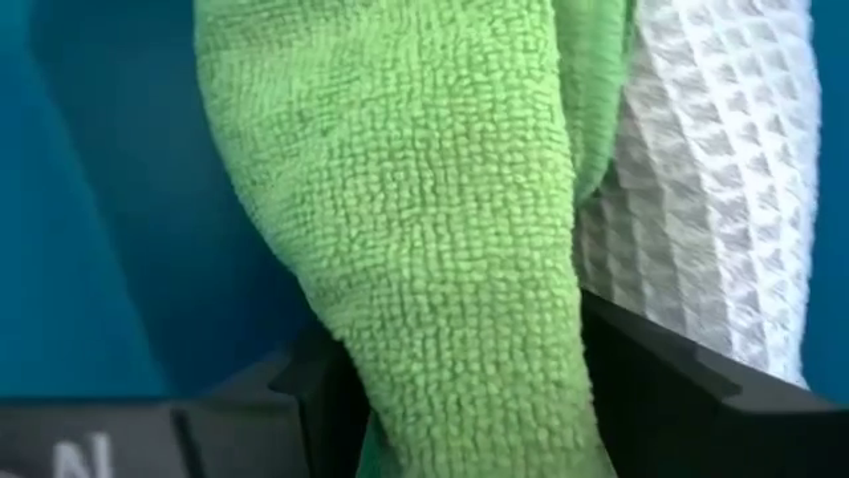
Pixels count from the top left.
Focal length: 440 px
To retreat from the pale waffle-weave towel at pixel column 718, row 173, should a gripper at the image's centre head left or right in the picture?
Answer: Left
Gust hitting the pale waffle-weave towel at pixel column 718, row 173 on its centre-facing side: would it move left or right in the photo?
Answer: Right
